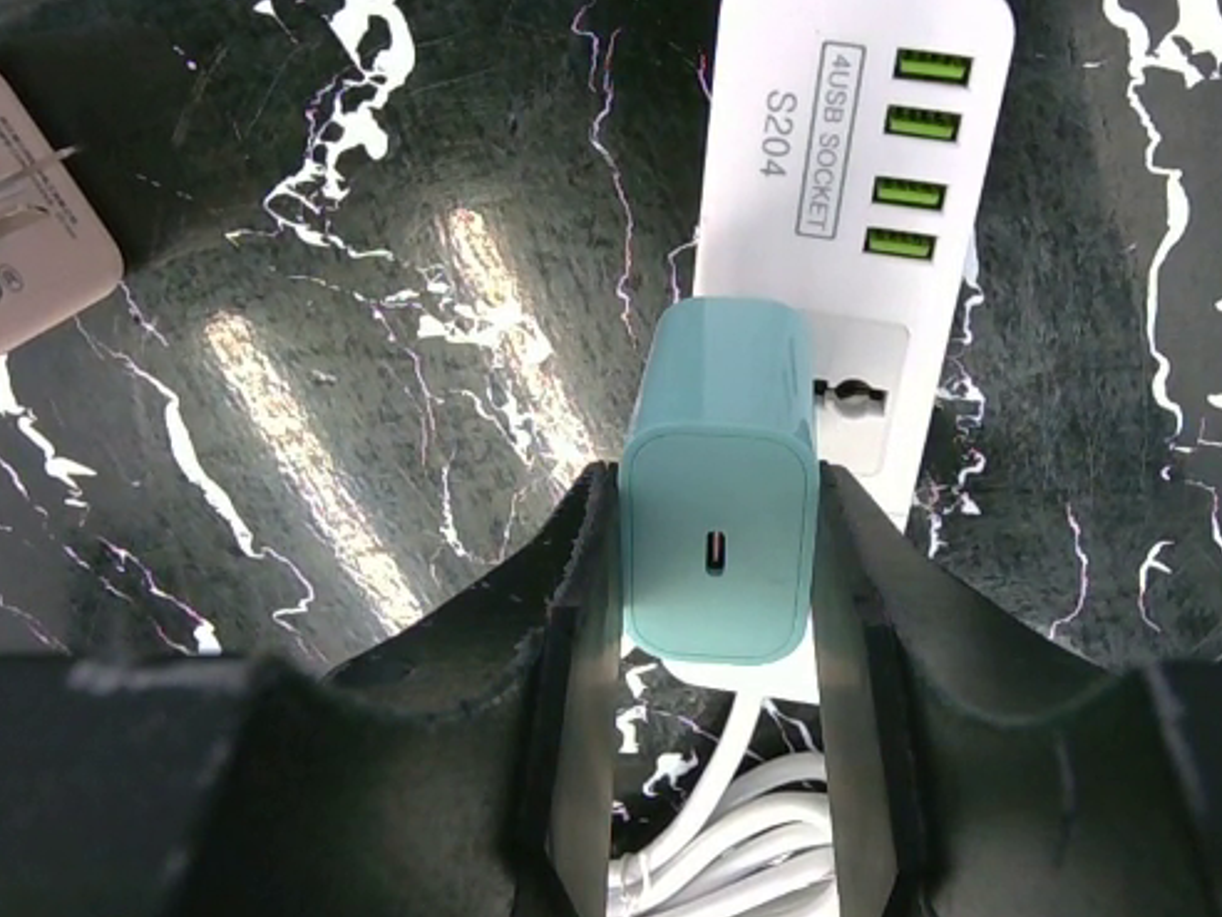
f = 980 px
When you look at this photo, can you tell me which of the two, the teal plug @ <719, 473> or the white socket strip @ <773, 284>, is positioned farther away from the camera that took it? the white socket strip
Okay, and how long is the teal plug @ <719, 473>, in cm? approximately 5.7 cm
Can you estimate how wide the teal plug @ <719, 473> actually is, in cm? approximately 2.6 cm
